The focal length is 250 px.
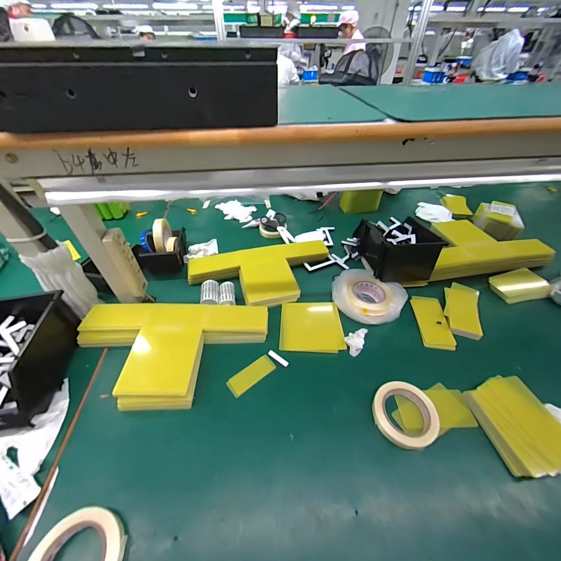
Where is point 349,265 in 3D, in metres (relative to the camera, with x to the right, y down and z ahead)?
(0.211, -0.046, 0.780)

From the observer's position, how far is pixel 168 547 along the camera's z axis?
0.35 metres

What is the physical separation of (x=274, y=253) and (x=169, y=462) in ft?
1.80

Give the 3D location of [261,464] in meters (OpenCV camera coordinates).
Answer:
(-0.031, 0.309, 0.427)

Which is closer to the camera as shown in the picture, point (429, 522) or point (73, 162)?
point (73, 162)

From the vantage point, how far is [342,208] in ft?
3.33

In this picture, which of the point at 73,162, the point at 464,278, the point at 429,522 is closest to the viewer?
the point at 73,162

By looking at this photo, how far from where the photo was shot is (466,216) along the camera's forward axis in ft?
3.14

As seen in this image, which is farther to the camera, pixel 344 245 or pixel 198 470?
pixel 344 245

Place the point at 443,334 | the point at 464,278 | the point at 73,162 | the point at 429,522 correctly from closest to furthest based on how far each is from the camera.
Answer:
the point at 73,162 → the point at 429,522 → the point at 443,334 → the point at 464,278

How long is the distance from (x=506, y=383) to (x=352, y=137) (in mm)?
550

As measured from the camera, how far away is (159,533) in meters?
0.37

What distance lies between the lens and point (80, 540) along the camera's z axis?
355 millimetres

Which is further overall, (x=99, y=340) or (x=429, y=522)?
(x=99, y=340)

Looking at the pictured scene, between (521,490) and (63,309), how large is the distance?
3.001 feet

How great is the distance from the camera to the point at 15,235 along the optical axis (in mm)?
481

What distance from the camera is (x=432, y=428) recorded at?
1.490 ft

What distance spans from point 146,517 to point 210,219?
36.63 inches

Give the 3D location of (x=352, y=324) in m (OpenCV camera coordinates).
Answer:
(0.177, 0.108, 0.630)

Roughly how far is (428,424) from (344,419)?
15.1 centimetres

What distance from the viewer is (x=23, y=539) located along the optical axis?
357 millimetres

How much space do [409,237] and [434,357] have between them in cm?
32.6

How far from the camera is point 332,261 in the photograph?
791 mm
